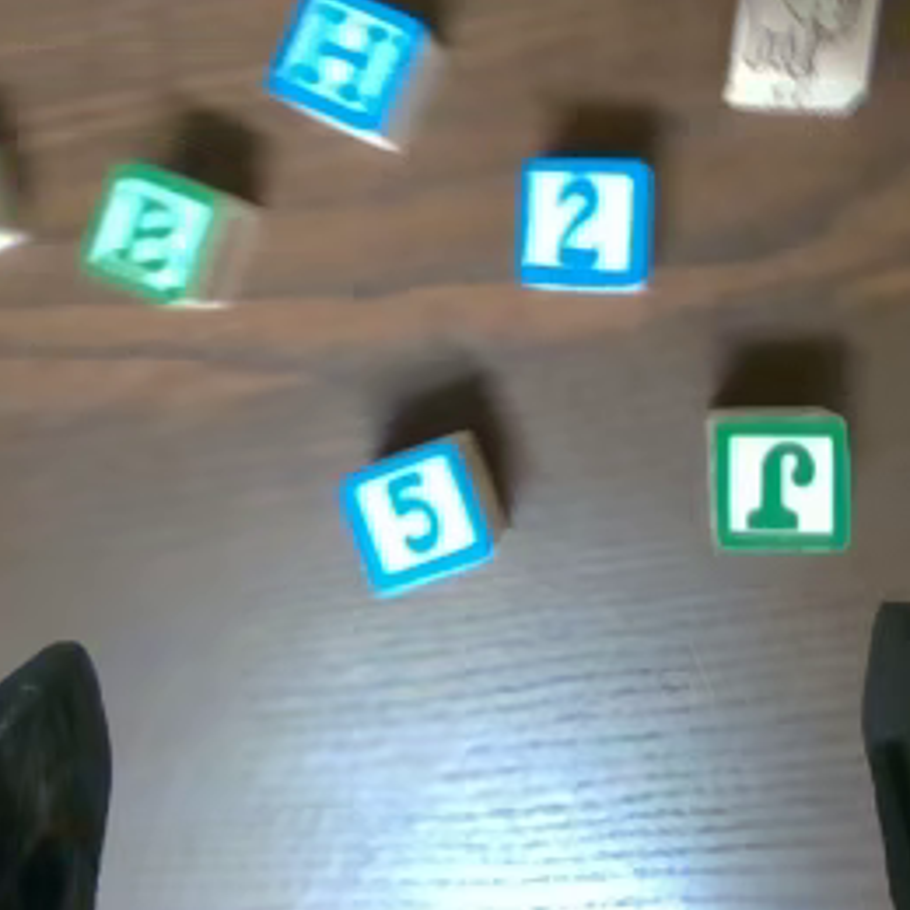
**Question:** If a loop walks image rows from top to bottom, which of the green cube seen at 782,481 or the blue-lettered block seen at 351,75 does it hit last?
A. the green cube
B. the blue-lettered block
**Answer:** A.

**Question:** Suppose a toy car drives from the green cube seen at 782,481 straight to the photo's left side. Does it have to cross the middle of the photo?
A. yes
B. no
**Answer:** A.

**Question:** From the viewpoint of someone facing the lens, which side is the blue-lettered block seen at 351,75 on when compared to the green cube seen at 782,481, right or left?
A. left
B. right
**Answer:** B.

